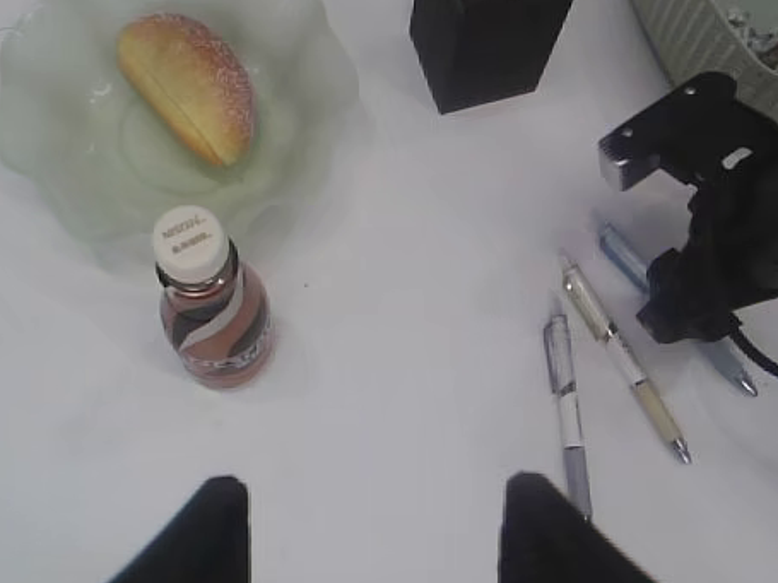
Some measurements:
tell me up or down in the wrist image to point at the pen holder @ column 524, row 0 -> up
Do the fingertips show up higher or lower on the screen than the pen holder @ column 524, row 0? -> lower
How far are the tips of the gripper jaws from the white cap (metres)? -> 0.264 meters
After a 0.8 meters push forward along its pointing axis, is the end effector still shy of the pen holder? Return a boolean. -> false
